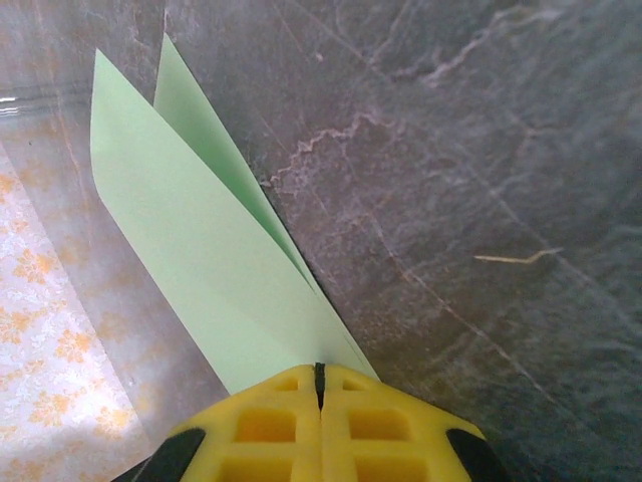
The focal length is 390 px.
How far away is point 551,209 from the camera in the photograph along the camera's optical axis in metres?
0.043

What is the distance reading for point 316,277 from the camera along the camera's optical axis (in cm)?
8.3

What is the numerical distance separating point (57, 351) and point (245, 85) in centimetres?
71.1

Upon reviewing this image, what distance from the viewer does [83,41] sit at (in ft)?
0.451

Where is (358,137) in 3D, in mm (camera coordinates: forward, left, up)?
(60, -5, 15)

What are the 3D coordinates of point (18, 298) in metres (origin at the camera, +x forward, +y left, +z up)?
(0.605, 0.478, -0.095)

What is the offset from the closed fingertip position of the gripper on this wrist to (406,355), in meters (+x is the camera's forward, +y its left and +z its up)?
(-0.022, -0.014, 0.014)

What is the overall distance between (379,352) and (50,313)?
2.347 feet

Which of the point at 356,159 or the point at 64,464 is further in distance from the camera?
the point at 64,464

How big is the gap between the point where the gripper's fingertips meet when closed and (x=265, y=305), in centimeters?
2.7

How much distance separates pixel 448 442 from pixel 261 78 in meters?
0.069

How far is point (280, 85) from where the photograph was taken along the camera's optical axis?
0.069 m

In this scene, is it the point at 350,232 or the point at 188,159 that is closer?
the point at 350,232

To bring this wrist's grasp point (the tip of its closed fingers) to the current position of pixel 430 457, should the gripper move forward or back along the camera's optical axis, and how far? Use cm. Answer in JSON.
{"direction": "back", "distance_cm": 3.6}

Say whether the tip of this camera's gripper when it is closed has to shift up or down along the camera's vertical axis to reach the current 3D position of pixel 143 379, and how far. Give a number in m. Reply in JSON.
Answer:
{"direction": "down", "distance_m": 0.097}

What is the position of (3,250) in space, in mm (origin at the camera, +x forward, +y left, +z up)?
(607, 503, -20)

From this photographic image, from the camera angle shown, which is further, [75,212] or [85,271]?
[85,271]

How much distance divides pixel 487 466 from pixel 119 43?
0.135 meters

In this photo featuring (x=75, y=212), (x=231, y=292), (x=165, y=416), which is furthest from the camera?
(x=165, y=416)

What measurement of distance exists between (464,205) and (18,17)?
0.249 m

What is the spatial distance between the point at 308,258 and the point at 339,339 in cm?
1.9

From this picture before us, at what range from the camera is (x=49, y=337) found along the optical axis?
24.25 inches

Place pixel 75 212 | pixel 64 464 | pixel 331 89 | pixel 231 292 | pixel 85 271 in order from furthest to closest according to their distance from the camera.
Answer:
pixel 64 464 → pixel 85 271 → pixel 75 212 → pixel 231 292 → pixel 331 89

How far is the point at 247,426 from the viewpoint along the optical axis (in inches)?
2.79

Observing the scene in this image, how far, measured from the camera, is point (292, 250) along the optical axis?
0.279ft

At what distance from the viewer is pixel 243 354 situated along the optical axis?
0.132 metres

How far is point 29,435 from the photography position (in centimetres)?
58.0
